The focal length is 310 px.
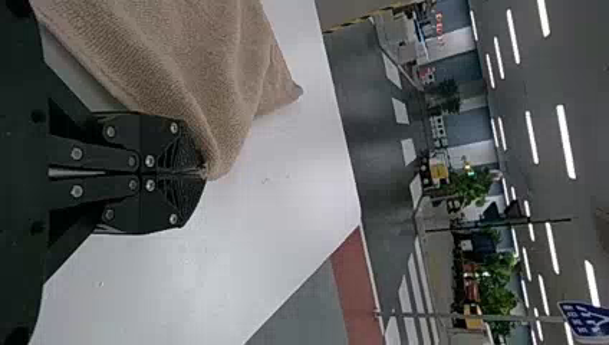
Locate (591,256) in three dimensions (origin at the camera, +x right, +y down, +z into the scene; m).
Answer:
(4.578, 1.386, 5.027)

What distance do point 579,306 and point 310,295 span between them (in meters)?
2.216

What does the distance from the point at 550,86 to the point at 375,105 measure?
3.232 metres

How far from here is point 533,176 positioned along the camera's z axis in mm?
7853

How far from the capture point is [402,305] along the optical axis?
13.785ft

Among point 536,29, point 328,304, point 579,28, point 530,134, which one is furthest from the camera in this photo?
point 530,134

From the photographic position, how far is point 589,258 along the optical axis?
5.132m

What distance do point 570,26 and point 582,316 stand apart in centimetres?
389.9

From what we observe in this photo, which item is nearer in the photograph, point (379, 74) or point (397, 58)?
point (379, 74)

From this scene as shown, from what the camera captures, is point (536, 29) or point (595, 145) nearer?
point (595, 145)

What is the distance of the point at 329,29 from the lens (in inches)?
113.30

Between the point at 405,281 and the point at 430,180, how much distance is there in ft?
15.104

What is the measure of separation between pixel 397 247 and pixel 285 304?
124.85 inches

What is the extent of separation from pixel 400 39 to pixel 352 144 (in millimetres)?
4387

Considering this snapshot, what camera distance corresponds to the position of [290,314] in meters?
1.773

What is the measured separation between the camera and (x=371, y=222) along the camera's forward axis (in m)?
3.581

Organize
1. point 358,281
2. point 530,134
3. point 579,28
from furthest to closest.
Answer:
point 530,134, point 579,28, point 358,281

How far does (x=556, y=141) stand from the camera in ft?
18.531

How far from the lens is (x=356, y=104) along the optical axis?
3.984 meters

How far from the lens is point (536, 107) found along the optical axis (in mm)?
6462

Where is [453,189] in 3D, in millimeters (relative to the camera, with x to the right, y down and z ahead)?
(3804, 470, 8214)

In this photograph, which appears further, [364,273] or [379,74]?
[379,74]

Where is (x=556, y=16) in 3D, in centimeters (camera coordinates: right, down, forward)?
(371.2, -232.1, 464.3)
